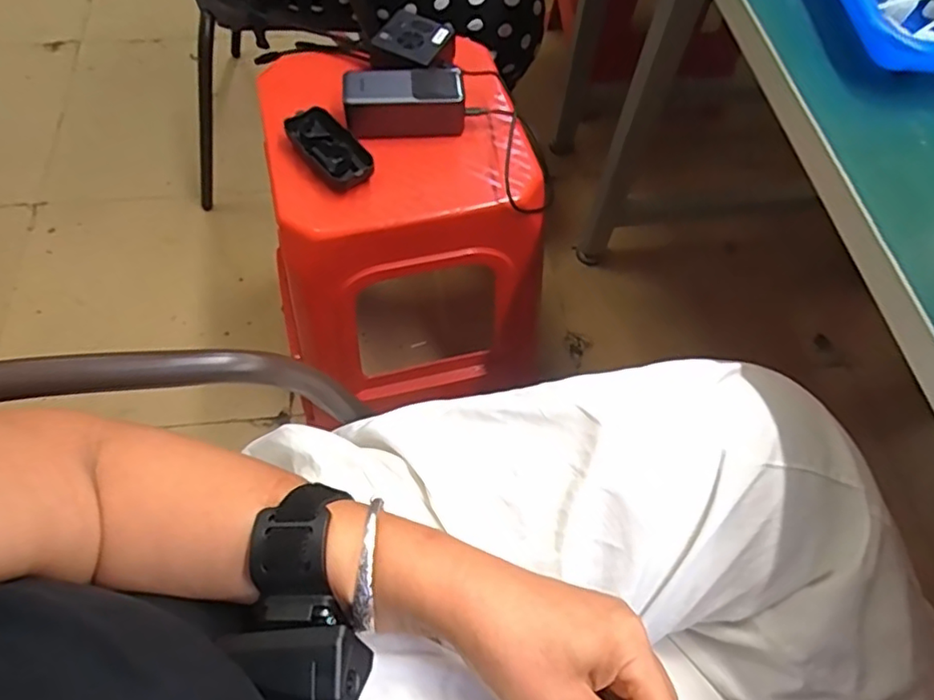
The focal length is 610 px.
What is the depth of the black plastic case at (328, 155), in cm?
66.7
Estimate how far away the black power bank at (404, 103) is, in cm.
69.0
